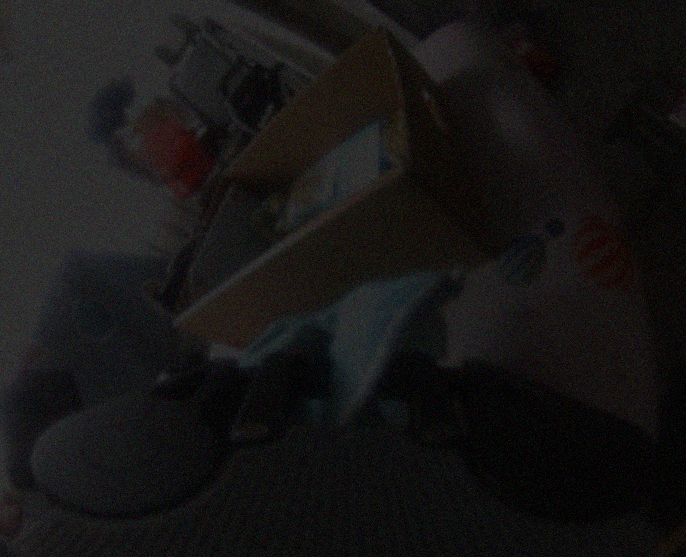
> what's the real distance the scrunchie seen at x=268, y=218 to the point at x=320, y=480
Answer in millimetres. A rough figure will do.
roughly 476mm
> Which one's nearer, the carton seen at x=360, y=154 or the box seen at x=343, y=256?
the box
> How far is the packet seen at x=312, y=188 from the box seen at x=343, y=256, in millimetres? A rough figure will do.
roughly 237mm
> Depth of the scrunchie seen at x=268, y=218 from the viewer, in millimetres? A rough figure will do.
roughly 492mm
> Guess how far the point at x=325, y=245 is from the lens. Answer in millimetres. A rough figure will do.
roughly 216mm
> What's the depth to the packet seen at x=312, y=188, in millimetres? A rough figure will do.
roughly 438mm
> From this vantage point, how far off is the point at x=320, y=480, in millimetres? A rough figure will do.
roughly 44mm
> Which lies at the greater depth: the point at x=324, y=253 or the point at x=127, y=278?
the point at x=127, y=278
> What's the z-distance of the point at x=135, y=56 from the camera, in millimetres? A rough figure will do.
roughly 1309mm
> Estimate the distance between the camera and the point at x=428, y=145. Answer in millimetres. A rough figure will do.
roughly 198mm
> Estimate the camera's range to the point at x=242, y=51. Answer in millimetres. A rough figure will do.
roughly 1148mm
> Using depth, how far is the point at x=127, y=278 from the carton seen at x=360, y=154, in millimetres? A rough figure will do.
roughly 1414mm
